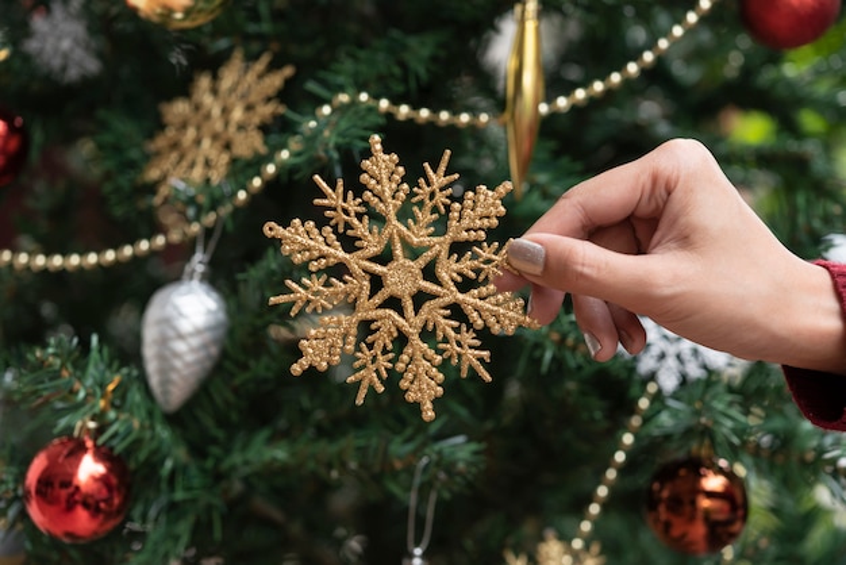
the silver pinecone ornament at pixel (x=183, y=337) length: 3 inches
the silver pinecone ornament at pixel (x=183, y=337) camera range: 26 inches
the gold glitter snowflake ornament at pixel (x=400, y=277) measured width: 4 inches
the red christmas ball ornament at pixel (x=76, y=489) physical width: 2 inches
